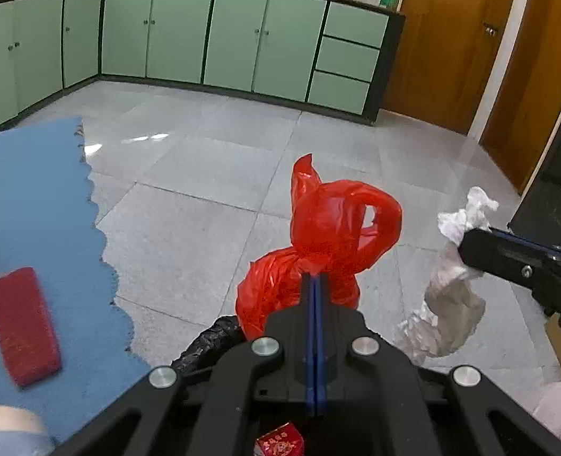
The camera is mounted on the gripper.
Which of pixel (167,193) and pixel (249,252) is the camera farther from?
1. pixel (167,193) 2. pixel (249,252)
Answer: 1
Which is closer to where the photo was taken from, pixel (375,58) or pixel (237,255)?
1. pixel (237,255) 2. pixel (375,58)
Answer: 1
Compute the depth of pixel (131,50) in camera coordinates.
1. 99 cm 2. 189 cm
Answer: 2
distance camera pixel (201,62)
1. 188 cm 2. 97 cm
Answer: 1
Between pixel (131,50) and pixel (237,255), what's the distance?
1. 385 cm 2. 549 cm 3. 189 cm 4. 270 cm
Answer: 3
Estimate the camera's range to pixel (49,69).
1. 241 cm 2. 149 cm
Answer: 2
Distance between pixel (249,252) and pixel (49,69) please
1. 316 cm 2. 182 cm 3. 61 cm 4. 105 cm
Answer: 2
